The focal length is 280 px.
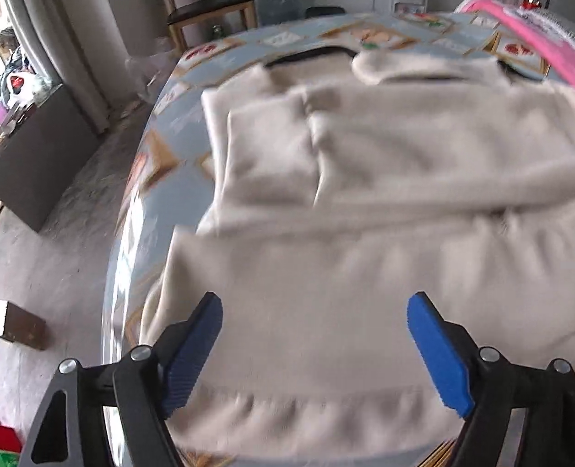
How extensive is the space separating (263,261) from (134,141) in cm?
122.8

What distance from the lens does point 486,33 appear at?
0.349m

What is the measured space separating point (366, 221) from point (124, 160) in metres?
1.184

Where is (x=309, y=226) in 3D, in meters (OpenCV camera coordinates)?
(0.013, -0.004, 0.173)

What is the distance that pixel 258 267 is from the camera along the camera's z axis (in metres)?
0.164

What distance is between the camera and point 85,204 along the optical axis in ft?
3.089

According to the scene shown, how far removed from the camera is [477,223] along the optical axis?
6.25 inches

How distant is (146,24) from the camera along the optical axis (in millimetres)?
1129

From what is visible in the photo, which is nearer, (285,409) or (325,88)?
(285,409)

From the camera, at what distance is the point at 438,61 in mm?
234

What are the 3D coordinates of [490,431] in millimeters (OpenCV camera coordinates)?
(45, 46, 39)

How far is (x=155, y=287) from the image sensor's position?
0.183 m

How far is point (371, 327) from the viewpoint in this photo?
0.139 metres

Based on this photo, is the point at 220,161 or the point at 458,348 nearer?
the point at 458,348

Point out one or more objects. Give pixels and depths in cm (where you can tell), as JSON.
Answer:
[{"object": "round table", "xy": [151, 164], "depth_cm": 25.7}, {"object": "large cream jacket", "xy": [380, 201], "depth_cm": 17.0}, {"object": "small box", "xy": [11, 322]}, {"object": "wooden chair", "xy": [206, 5], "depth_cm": 93.4}]

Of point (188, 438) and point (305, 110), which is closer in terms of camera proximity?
point (188, 438)

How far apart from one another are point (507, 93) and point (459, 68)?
0.200ft

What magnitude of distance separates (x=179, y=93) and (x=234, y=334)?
0.325 metres
